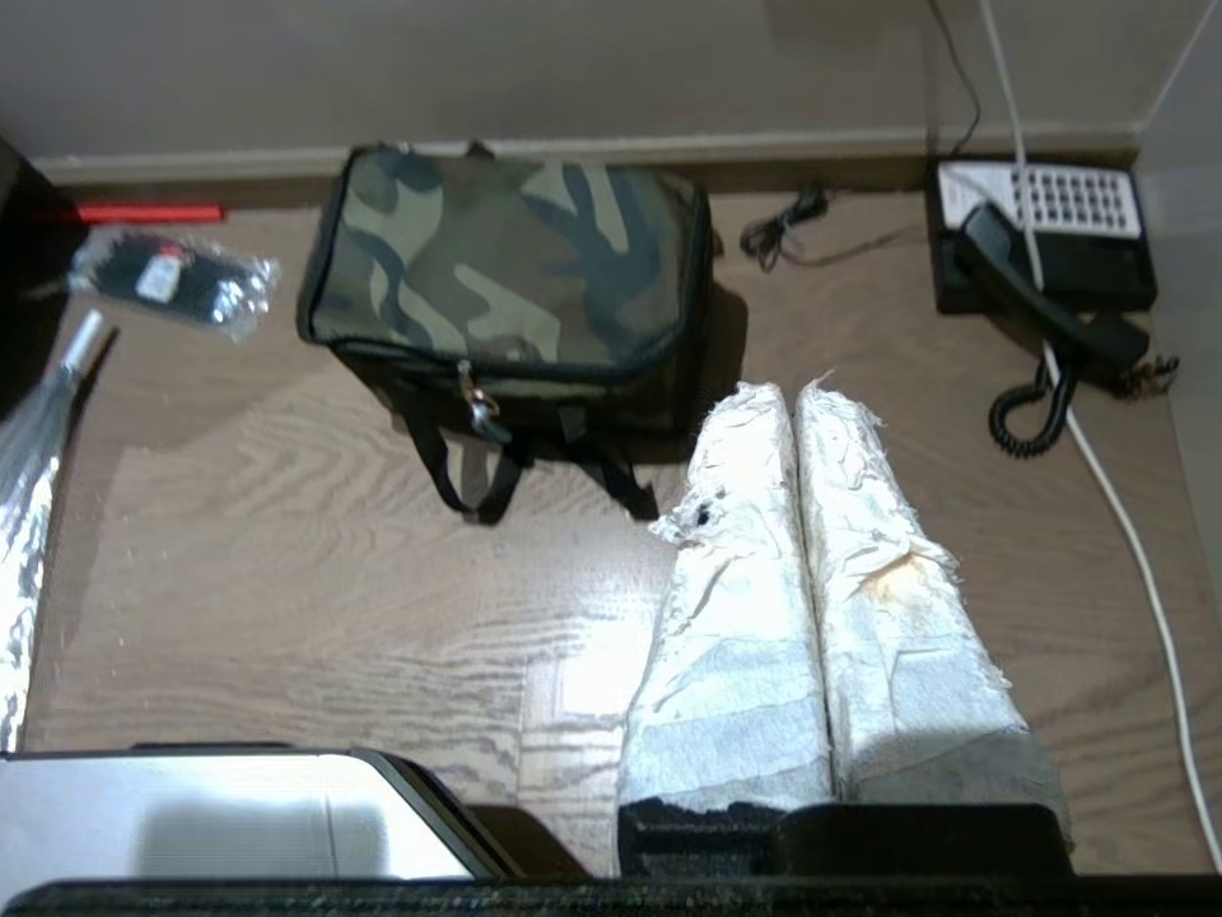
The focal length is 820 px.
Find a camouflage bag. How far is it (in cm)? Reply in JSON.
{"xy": [511, 269], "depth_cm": 65.9}
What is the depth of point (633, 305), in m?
0.65
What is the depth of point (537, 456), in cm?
78.5
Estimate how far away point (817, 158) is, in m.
0.84
